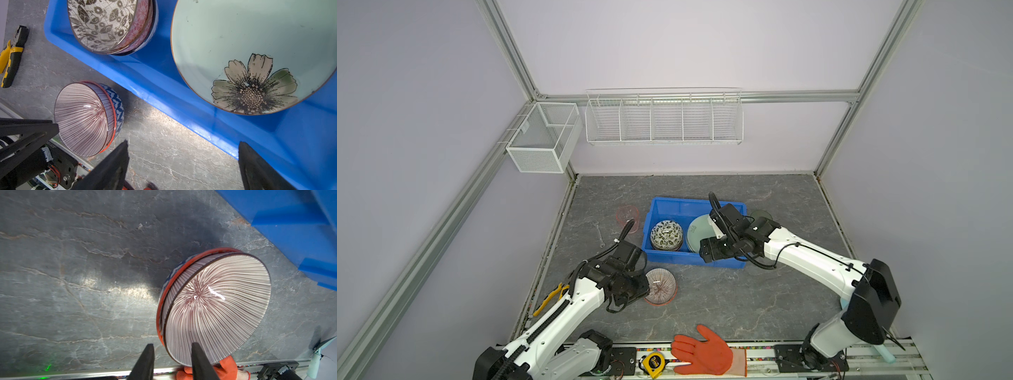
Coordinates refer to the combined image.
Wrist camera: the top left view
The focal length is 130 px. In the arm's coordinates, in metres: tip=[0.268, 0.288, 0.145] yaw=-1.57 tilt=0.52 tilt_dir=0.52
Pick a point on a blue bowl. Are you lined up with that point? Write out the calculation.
Blue bowl: at (118, 102)
Going straight down, the gripper lands at: (191, 129)
Gap right in the image: about -0.140 m
Gap up in the image: about 0.006 m
Image right, in the arm's axes = (cos(yaw), sin(yaw)) = (cos(-1.57), sin(-1.57)) = (0.001, -1.000)
Image up, in the arm's axes = (-sin(yaw), cos(yaw)) = (1.000, 0.001)
Move = gap right * image right + gap up * image up = -0.140 * (0.001, -1.000) + 0.006 * (1.000, 0.001) = (0.006, 0.140) m
Target = tip + move = (0.268, 0.288) + (0.006, 0.140) = (0.274, 0.428) m
Length of the move = sqrt(0.006^2 + 0.140^2) = 0.140 m
Lined up (within 0.02 m)? 0.140 >= 0.02, so no
